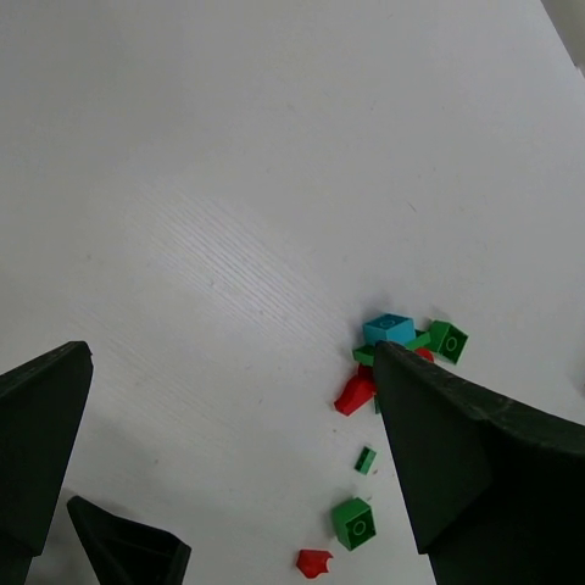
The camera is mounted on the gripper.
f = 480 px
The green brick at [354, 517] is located 0.342 m from the end effector's fingertips.
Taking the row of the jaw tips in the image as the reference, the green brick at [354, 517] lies below it.
